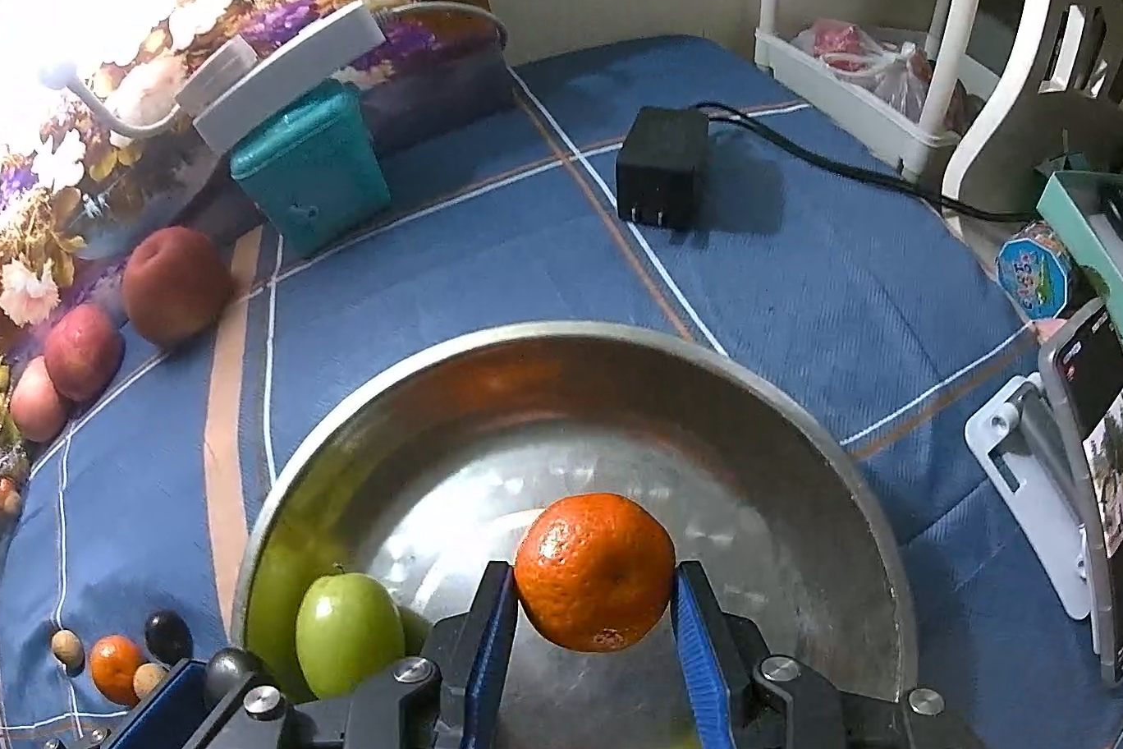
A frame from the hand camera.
Which half, bottom or top, does the green apple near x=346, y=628 occupy after the frame is given a three-quarter turn clockwise?
1. top
2. bottom
2
If this photo were flipped left-to-right, on which side would the green apple appear, right or left?
1. left
2. right
2
